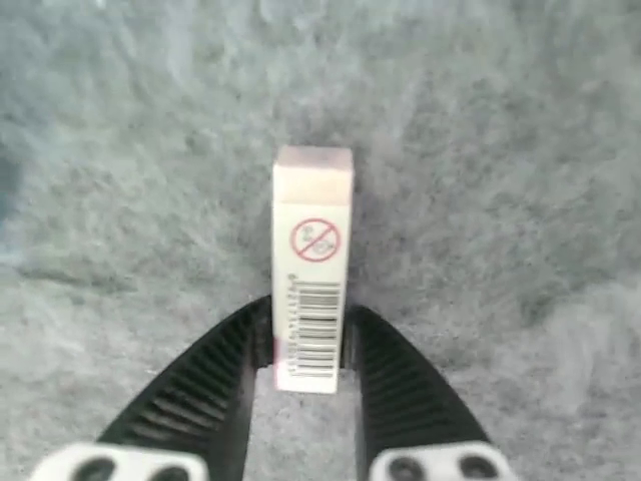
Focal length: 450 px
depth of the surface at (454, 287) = 11.3 centimetres.
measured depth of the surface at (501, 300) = 11.3 centimetres.
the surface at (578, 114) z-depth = 9.4 centimetres.
